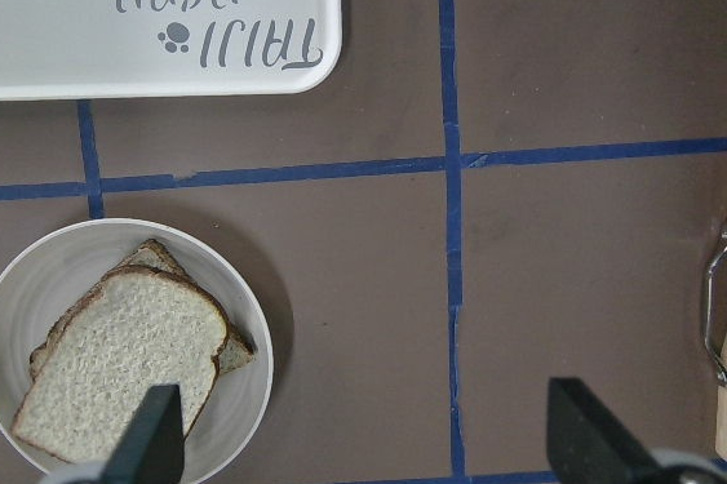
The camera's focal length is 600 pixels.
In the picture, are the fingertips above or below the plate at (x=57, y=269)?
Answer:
Below.
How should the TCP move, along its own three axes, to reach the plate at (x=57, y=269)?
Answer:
Left: 0.188 metres; down: 0.031 metres; forward: 0.244 metres.
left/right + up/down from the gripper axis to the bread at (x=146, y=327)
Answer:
Left: 0.122 metres; down: 0.063 metres.
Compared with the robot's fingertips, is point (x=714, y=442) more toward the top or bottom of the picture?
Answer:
Bottom.
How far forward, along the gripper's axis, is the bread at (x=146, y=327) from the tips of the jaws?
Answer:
About 0.220 metres.
